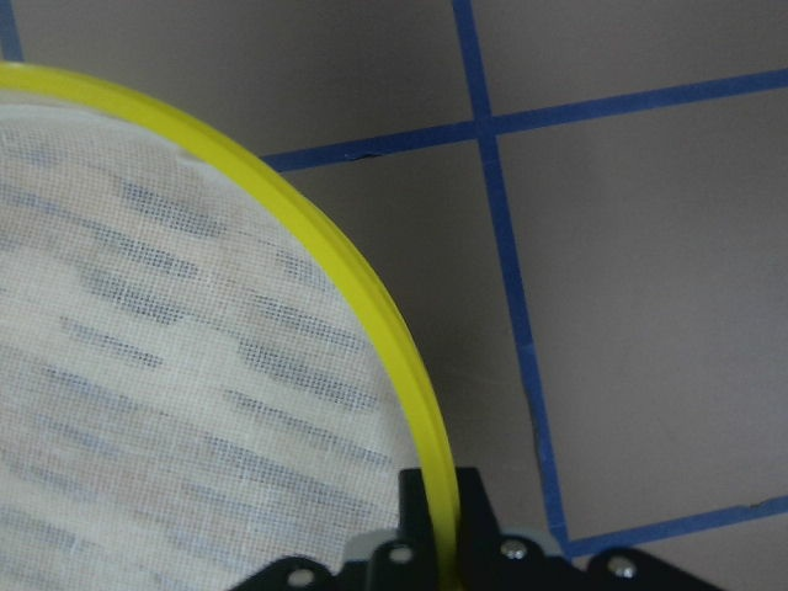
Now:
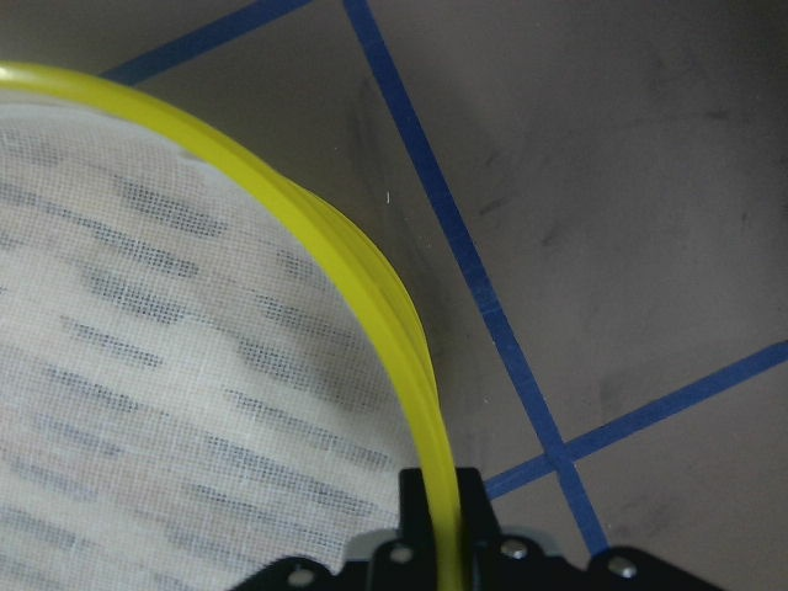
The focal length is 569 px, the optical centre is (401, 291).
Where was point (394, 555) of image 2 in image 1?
on the gripper
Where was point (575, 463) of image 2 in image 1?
out of view
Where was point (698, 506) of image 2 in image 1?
out of view
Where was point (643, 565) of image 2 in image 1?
on the gripper
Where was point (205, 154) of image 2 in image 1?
moved
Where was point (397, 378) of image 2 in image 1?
moved
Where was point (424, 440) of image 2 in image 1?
moved
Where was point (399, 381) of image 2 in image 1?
moved
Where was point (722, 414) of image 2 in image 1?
out of view
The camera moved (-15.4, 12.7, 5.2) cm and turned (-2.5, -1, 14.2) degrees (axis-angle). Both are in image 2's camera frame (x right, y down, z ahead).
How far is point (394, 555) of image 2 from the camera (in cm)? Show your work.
Same point in image 1: it moves with the camera, so can't triangulate
Estimated depth: about 11.1 cm
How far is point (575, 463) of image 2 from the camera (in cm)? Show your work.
Same point in image 1: out of view, so can't triangulate
Estimated depth: about 26.8 cm
